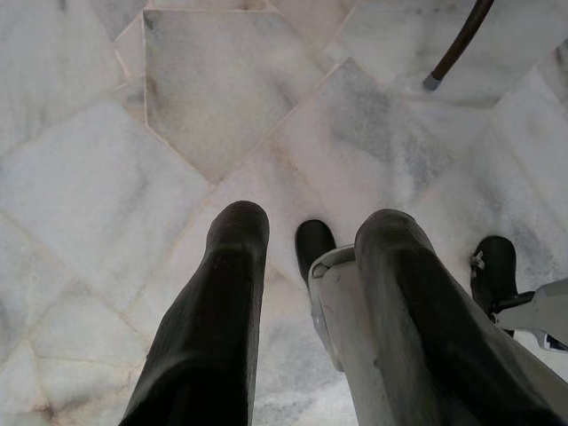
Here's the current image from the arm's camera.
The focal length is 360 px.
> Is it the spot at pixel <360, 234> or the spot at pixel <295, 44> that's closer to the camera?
the spot at pixel <360, 234>
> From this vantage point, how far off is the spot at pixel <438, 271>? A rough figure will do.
approx. 7 centimeters
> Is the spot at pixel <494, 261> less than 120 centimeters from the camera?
yes
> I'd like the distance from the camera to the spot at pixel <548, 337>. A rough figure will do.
approx. 44 centimeters
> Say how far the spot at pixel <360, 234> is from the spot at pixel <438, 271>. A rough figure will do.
approx. 3 centimeters
